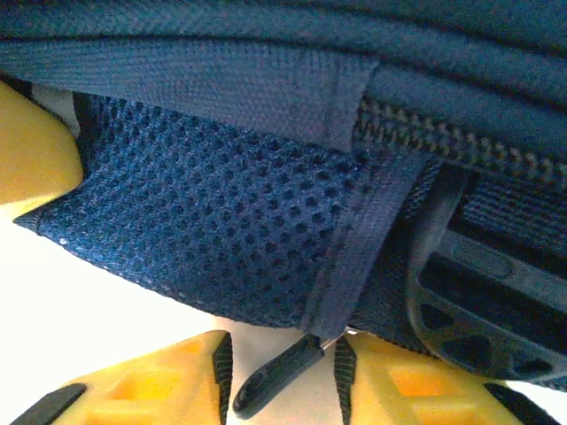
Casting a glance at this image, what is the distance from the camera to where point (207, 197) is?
71 millimetres

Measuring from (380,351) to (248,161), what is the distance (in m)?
0.05

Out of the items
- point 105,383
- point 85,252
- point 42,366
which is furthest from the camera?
point 42,366

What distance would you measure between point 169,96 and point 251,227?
0.03 metres

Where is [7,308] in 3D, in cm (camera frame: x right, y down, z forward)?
(-8.8, 2.9, 11.0)

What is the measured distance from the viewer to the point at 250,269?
2.80 inches

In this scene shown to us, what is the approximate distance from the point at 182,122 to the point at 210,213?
20 millimetres

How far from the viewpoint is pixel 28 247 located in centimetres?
10.9

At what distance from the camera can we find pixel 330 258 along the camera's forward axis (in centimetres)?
6.5

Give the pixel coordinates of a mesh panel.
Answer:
[205, 230]

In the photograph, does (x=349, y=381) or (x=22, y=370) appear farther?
(x=22, y=370)

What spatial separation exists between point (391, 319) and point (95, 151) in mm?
76

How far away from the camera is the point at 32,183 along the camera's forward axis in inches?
2.73

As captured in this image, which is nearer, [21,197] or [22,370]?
[21,197]

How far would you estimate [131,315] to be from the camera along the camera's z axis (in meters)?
0.10

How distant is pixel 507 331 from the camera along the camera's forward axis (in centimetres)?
5.3

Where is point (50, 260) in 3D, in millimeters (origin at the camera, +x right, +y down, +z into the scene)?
(-73, 14, 108)

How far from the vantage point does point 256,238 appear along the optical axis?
0.07 meters
